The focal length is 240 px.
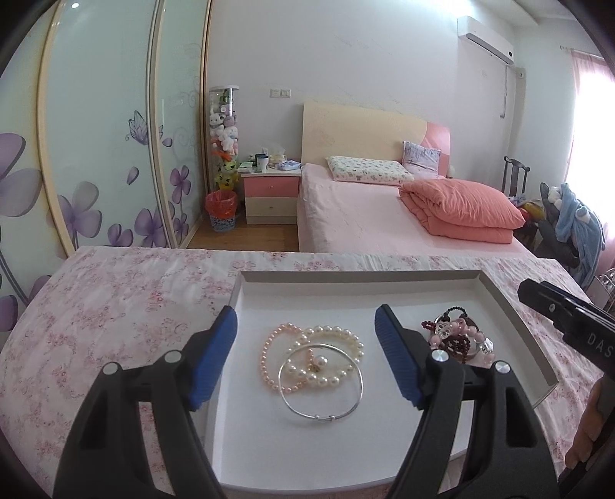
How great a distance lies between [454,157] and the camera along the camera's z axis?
2035 mm

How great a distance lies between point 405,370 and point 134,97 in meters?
1.412

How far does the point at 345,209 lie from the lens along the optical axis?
1240mm

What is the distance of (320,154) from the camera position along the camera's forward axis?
192.7 cm

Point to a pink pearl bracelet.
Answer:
[269, 357]

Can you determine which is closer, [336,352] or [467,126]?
[336,352]

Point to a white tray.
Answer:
[508, 309]

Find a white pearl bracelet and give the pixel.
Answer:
(346,346)

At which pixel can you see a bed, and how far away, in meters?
[384,223], 1.142 meters

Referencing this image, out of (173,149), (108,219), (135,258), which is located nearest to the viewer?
(135,258)

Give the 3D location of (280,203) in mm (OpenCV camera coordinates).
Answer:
(-212, -375, 1855)

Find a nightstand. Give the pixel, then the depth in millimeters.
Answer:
(271,196), 1819 millimeters

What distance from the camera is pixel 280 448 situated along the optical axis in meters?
0.125

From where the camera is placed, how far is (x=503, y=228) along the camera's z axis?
1.003 meters

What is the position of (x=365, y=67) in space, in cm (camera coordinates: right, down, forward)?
(51.8, -161.3, 157.3)

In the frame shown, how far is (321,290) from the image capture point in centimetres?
25.7

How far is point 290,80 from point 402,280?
79.83 inches

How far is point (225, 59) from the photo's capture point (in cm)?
144.5

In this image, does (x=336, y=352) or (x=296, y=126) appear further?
(x=296, y=126)

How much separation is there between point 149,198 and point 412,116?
88.58 inches

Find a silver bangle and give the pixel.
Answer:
(322, 384)

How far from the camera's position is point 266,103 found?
172.0 cm

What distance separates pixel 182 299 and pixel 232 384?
126 millimetres
